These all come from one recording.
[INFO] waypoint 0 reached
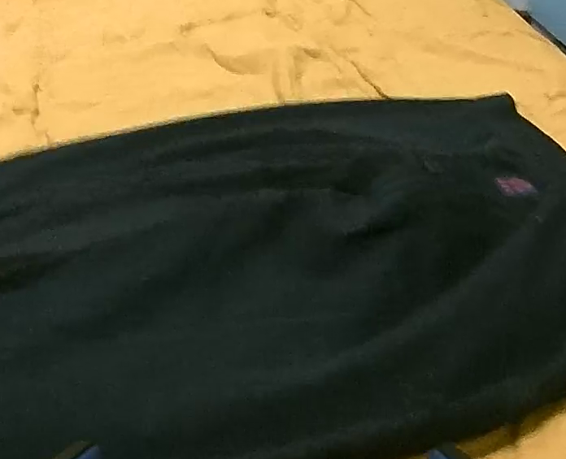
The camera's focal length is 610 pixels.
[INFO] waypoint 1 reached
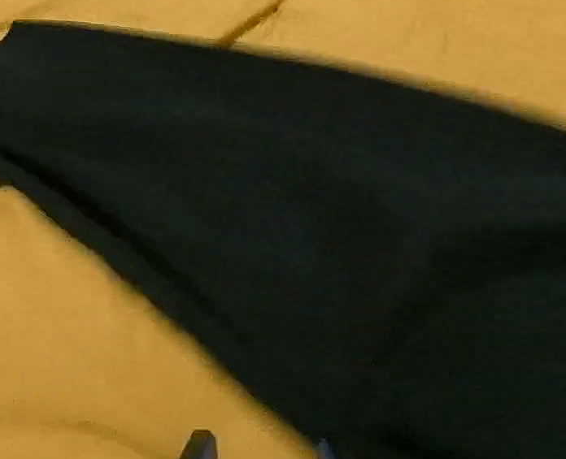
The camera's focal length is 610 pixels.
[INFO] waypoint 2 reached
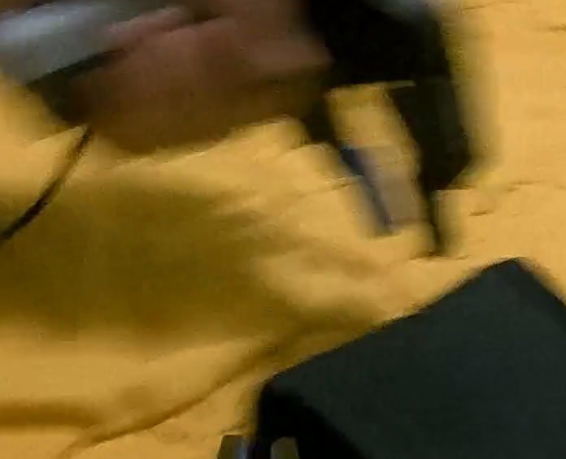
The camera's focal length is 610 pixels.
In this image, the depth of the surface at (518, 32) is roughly 109.2 cm.
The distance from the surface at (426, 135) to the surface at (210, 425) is 13.0 cm.
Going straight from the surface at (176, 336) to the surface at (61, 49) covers 12.7 cm.
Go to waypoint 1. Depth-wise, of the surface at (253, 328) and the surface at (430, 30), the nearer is the surface at (253, 328).
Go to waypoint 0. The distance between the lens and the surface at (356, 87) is 63.3 cm.
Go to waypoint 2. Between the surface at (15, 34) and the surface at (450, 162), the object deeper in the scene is the surface at (450, 162).
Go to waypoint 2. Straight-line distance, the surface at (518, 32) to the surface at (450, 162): 103.9 cm.
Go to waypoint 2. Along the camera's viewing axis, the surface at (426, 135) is 20.6 cm out.
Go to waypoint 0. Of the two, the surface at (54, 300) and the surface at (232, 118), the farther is the surface at (232, 118).
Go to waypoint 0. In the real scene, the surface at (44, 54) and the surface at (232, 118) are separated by 36.7 cm, point to point.
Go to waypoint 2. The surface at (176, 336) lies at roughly 24.7 cm from the camera.
